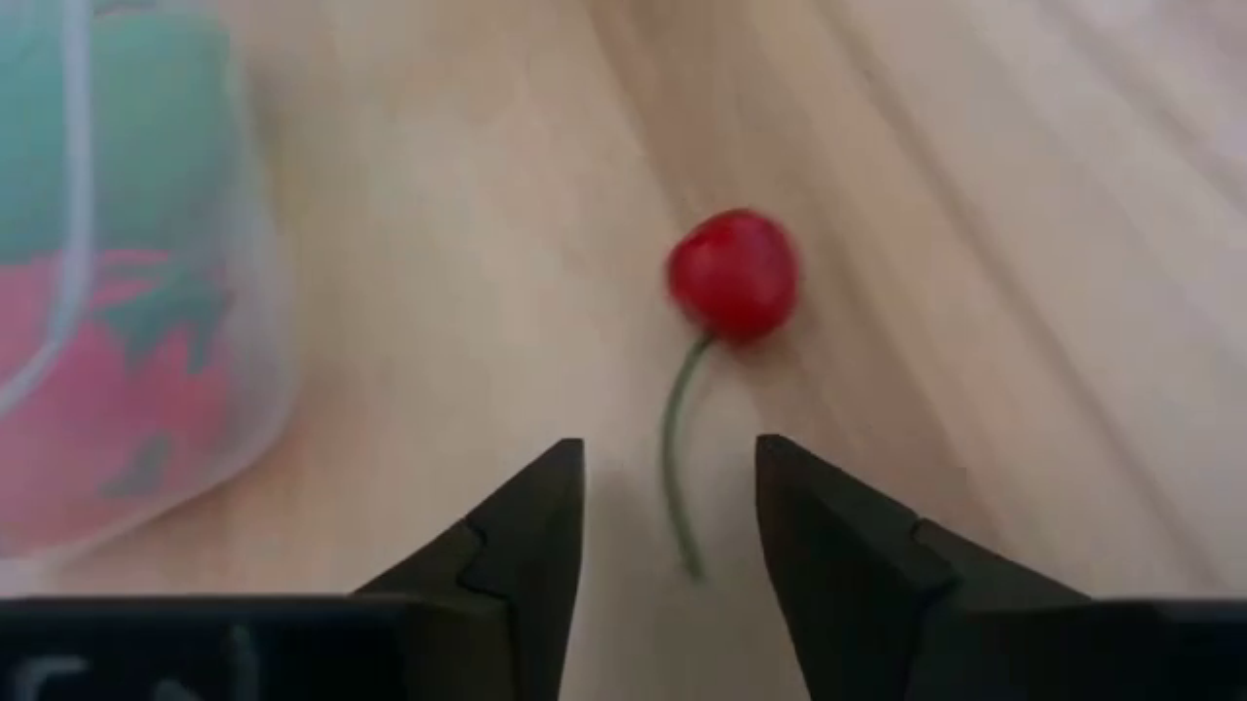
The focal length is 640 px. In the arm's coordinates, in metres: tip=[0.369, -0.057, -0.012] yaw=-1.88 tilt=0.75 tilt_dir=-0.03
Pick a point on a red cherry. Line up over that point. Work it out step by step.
Red cherry: pixel (733, 277)
Going straight down, the gripper lands at: (684, 464)
Offset right in the image ≈ 0.012 m
Offset up in the image ≈ 0.029 m
Image right, in the arm's axes = (cos(yaw), sin(yaw)) = (cos(-1.88), sin(-1.88)) = (-0.304, -0.953)
Image up, in the arm's axes = (-sin(yaw), cos(yaw)) = (0.953, -0.304)
Move = offset right * image right + offset up * image up = 0.012 * (-0.304, -0.953) + 0.029 * (0.953, -0.304) = (0.024, -0.020) m
Goal = tip + move = (0.369, -0.057) + (0.024, -0.020) = (0.393, -0.077) m
Length of the move = sqrt(0.024^2 + (-0.020)^2) = 0.031 m
Lined up before moving (within 0.02 m)? 0.031 >= 0.02, so no
